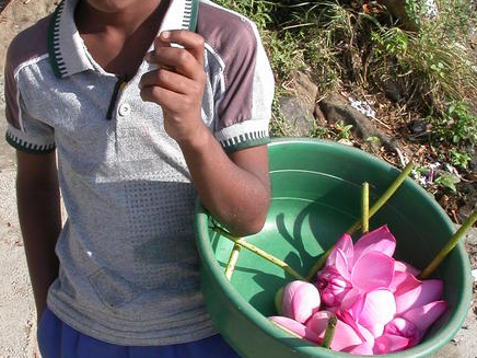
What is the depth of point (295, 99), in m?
3.977
